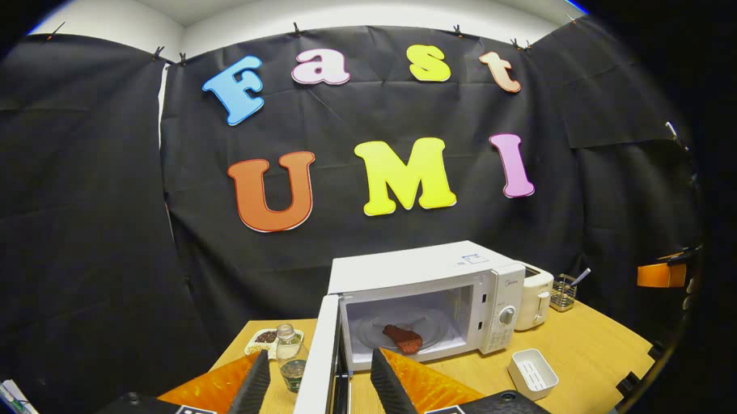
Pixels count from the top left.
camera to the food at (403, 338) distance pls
About 49 centimeters.
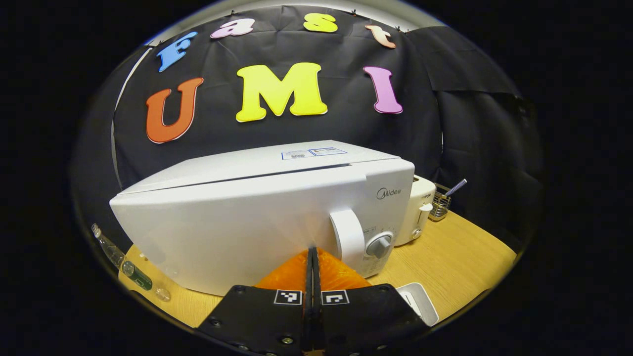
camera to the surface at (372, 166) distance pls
About 13 centimeters.
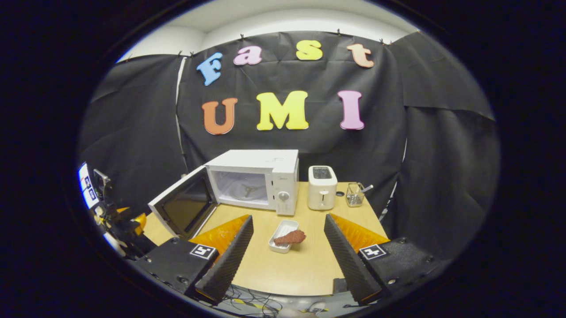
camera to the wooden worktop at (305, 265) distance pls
About 34 centimeters.
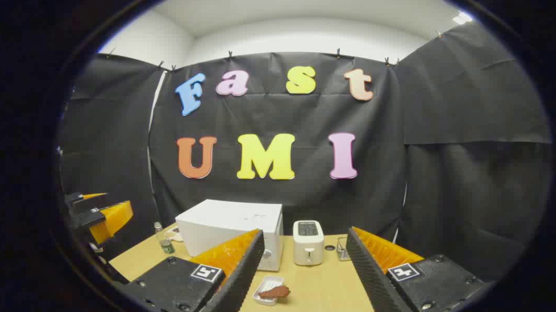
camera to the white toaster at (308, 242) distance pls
About 56 centimeters.
